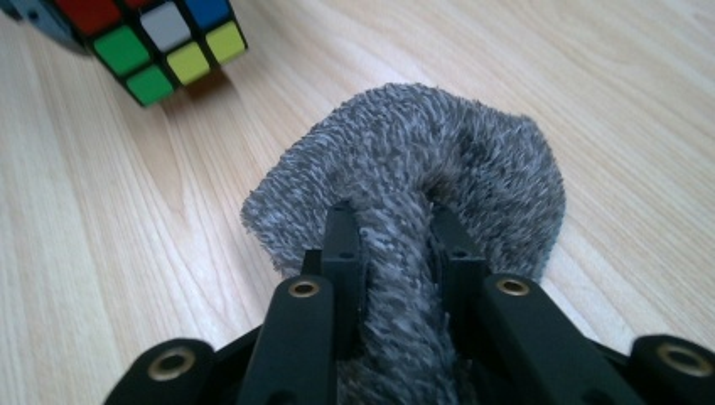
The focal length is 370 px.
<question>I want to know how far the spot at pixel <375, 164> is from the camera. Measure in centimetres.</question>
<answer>9.2</answer>
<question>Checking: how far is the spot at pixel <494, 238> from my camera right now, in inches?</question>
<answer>4.2</answer>
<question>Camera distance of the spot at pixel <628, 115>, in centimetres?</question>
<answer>17.9</answer>
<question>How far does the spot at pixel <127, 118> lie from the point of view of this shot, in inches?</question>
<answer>7.3</answer>
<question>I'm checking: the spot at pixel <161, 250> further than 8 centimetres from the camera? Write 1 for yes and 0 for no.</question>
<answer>1</answer>
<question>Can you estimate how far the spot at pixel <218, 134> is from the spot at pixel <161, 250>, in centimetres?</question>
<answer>6.2</answer>
